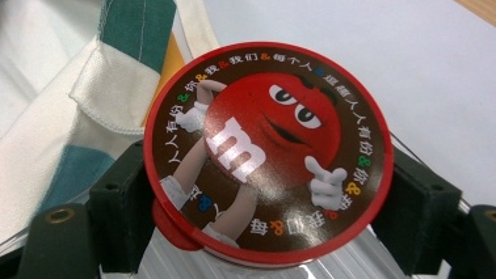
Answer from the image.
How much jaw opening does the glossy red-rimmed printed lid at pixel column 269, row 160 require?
about 0.067 meters

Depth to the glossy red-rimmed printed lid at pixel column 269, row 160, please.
about 0.077 meters

